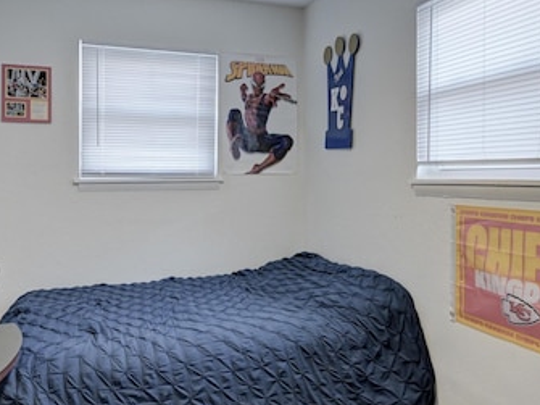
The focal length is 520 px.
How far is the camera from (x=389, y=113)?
2.78 meters

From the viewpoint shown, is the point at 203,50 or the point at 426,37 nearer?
the point at 426,37

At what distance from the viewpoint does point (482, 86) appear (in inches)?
85.3

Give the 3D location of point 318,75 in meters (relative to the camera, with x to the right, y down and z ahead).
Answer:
(0.34, -0.89, 3.58)

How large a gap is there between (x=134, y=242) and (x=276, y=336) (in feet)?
4.97

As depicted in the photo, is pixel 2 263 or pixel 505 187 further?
pixel 2 263

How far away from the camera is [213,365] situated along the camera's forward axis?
216 cm

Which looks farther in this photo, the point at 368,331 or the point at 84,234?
the point at 84,234

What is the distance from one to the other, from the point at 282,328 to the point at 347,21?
193 centimetres

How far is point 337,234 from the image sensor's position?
3.37 meters

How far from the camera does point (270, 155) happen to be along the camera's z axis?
3758 mm

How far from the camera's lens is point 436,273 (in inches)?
95.0

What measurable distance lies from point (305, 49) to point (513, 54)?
1.99 m

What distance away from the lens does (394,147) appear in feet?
8.98

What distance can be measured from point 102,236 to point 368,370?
191 cm

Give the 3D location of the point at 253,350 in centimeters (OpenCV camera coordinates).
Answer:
(-7, 63, 223)

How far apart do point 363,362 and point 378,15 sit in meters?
1.84

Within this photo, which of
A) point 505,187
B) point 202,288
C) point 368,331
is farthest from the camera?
point 202,288

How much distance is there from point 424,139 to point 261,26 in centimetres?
176

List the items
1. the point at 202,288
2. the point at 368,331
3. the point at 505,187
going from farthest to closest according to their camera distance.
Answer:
1. the point at 202,288
2. the point at 368,331
3. the point at 505,187

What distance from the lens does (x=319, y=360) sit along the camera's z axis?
7.59 feet

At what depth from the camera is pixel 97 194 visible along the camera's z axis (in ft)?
11.1

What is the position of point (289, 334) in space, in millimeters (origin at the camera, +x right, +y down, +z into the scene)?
(87, 585, 2329)
